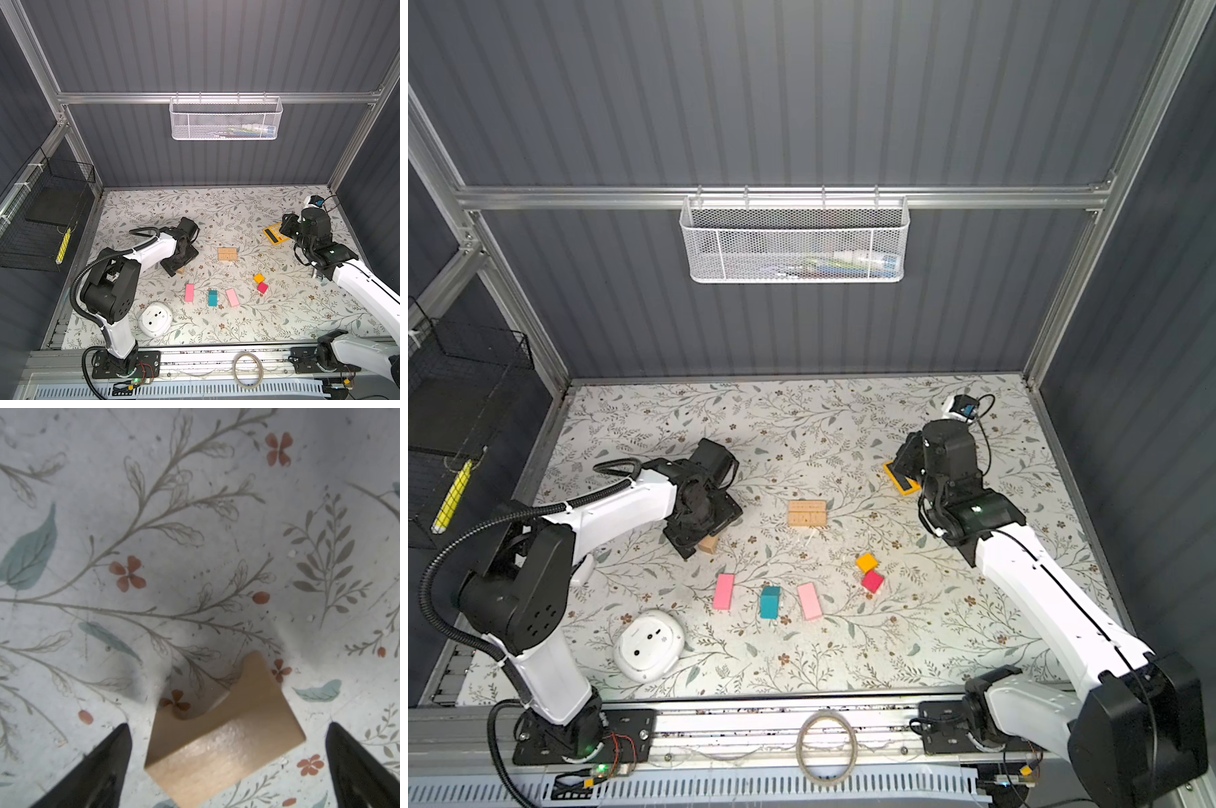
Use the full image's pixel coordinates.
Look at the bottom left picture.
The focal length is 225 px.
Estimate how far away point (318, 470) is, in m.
0.092
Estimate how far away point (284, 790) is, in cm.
14.1
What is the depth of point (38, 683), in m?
0.100
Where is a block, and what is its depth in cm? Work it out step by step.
Pixel: (219, 740)
Edges: (150, 775), (283, 694)
Size in the image = sqrt((283 - 150)**2 + (775 - 694)**2) = 156 px
Real size ~ 5.9 cm
Distance = focal length * real size / size in the image = 225 * 5.9 / 156 = 8.5 cm
